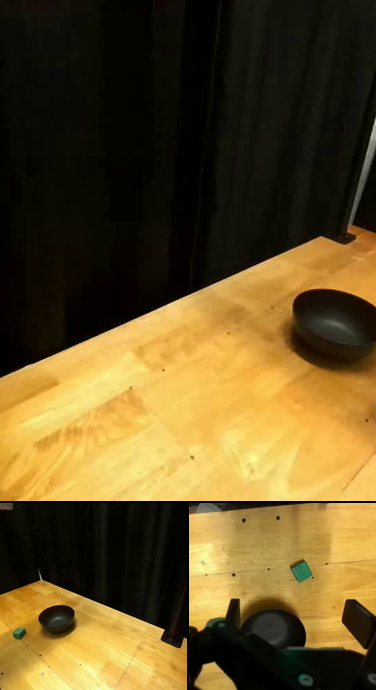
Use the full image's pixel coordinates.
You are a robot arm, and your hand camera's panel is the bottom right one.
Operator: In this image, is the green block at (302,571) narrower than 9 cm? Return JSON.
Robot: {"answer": true}
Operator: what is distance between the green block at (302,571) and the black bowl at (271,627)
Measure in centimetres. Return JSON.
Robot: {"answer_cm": 17.9}
